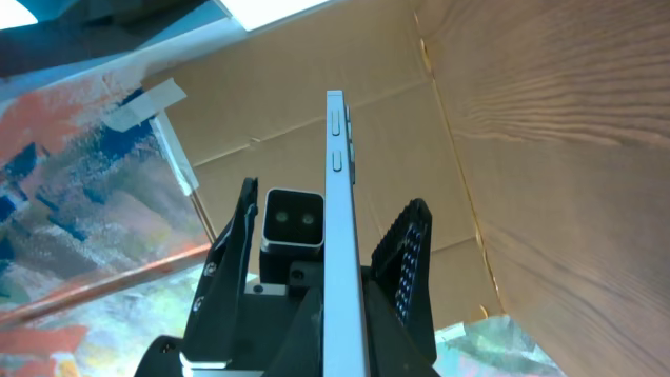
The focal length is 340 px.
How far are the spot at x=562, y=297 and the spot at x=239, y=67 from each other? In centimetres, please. Just about 72.7 centimetres.
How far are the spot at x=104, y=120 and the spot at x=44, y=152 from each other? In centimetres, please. Just about 15.9 centimetres.
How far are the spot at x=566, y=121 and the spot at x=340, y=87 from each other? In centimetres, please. Just about 46.2 centimetres.
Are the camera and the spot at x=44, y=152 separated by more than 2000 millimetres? No.
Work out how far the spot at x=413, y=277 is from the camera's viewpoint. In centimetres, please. Looks like 14.9 centimetres.
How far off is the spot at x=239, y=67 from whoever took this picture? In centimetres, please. Its depth is about 72.9 centimetres.
